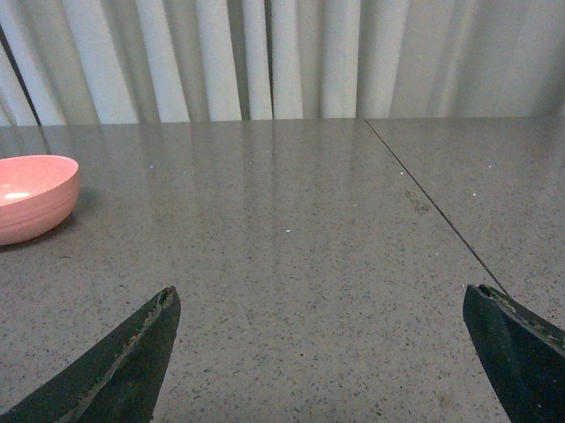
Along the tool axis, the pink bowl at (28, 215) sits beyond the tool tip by 193 millimetres.
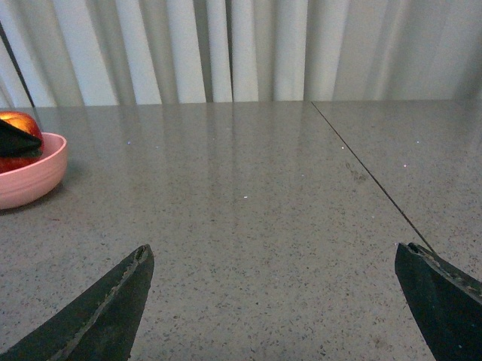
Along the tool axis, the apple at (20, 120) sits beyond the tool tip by 254 millimetres.
